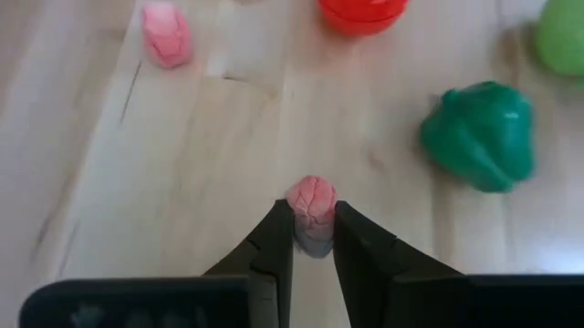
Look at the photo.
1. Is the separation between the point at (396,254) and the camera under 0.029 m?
No
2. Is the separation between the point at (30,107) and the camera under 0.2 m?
Yes
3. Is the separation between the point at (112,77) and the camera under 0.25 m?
Yes
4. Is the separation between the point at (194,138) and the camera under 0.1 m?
No
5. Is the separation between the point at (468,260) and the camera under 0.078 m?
No
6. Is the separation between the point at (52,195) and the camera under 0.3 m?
Yes
